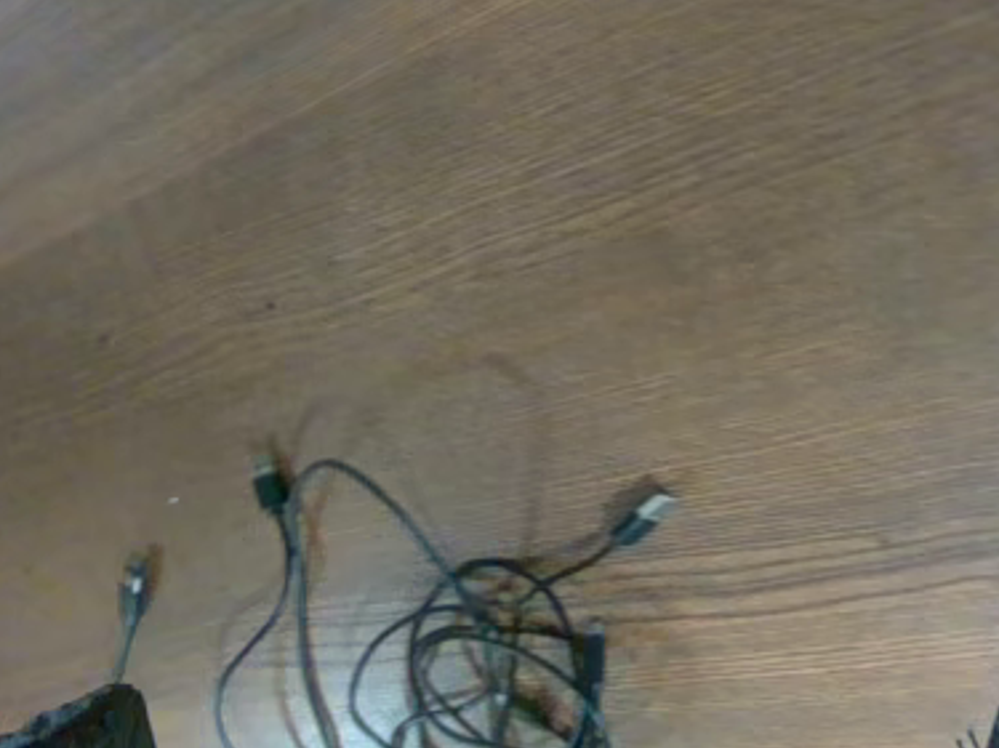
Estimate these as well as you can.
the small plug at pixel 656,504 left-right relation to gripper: Right
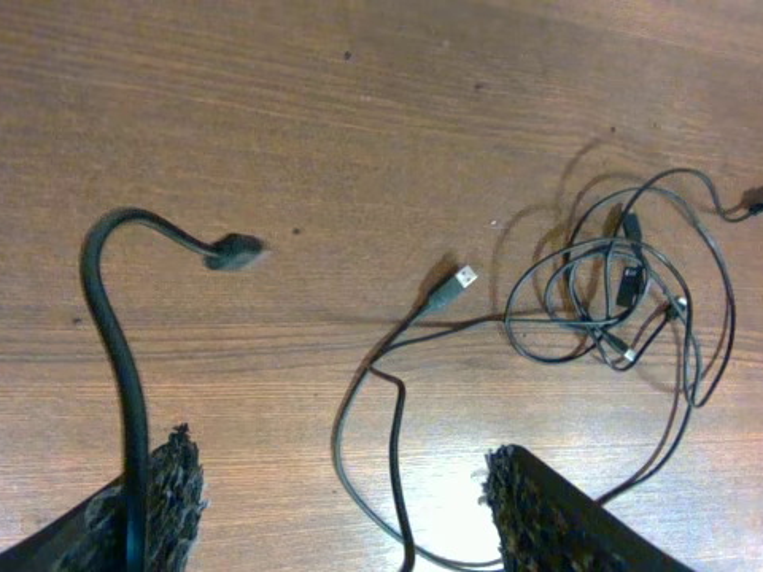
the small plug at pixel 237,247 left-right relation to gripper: Left
